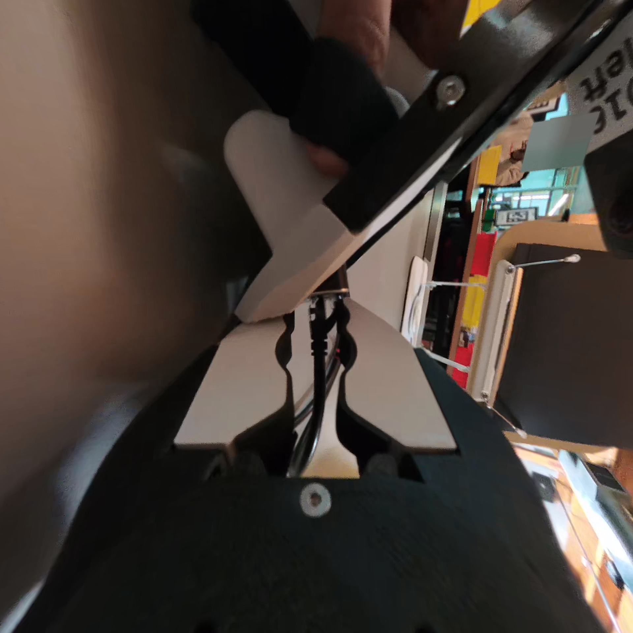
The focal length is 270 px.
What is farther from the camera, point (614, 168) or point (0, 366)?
point (614, 168)

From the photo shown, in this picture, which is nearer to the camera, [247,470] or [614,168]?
[247,470]

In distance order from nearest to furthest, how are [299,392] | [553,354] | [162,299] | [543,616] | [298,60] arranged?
[543,616], [298,60], [162,299], [299,392], [553,354]

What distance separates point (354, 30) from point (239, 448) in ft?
0.368

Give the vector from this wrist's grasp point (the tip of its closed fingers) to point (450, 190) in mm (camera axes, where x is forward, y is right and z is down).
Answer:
(1617, 890, -830)

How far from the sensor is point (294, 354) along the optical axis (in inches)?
7.59

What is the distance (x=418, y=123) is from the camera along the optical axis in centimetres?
6.5

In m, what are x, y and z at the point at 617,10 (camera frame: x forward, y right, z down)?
(0.075, 0.085, -0.087)

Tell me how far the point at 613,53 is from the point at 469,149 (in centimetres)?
5.0

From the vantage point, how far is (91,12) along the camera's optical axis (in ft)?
0.246

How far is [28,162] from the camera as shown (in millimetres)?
69

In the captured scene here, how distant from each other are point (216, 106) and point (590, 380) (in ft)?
1.849

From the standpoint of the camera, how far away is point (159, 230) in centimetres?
10.0

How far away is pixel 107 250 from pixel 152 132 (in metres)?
0.044

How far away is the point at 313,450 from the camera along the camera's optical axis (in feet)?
0.404

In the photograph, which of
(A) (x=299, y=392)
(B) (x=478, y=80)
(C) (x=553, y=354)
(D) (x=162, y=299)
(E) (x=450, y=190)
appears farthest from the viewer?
(E) (x=450, y=190)

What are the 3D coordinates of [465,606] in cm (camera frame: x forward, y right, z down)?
(3.9, 2.2, 4.3)

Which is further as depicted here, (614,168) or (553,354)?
(553,354)

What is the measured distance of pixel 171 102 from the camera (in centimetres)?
9.6

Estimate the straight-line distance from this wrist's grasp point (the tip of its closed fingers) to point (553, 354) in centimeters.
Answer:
43.7

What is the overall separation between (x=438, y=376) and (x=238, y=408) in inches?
2.42

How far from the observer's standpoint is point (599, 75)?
0.299ft

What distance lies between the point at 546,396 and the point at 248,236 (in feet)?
1.621

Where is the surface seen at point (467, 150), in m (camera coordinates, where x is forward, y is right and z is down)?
(0.093, 0.053, -0.058)

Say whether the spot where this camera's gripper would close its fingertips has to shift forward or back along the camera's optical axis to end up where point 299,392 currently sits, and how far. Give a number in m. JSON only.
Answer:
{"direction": "forward", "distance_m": 0.062}

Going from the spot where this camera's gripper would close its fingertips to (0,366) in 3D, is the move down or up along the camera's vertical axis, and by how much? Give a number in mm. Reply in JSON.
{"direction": "down", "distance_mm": 20}

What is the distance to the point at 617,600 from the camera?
3.587m
